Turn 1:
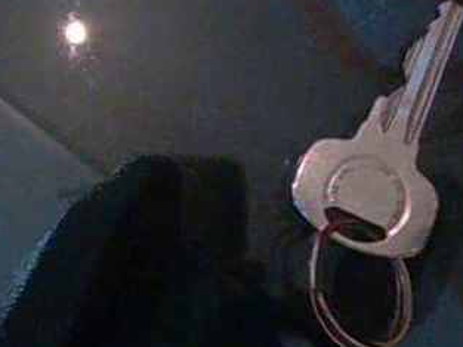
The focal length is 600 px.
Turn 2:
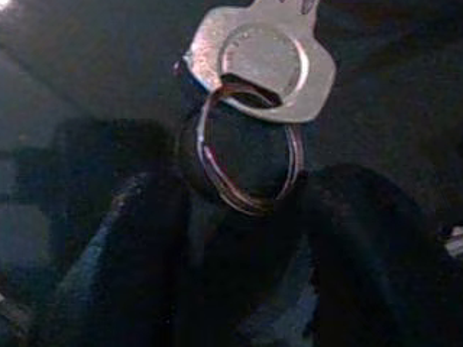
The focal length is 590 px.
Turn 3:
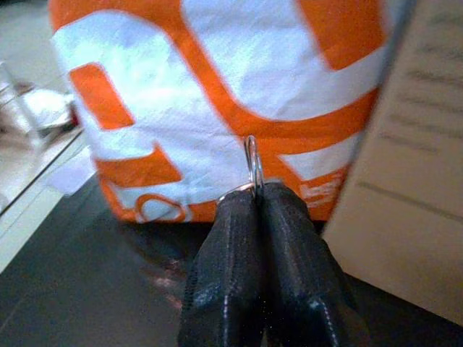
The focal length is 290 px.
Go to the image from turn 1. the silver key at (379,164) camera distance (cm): 10.8
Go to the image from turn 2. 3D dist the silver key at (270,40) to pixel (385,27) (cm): 2.6
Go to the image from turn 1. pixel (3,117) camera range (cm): 11.6
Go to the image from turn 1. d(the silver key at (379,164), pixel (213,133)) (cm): 3.2
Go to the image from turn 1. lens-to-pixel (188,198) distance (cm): 11.4
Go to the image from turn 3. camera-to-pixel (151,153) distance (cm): 26.5
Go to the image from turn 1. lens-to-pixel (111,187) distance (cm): 9.3
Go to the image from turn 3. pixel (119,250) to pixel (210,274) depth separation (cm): 27.0
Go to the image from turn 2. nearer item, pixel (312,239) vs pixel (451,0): pixel (312,239)
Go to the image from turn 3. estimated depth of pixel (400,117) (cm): 18.4
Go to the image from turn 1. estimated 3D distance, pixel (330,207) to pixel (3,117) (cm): 6.3
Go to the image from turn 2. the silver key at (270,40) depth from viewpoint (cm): 11.0
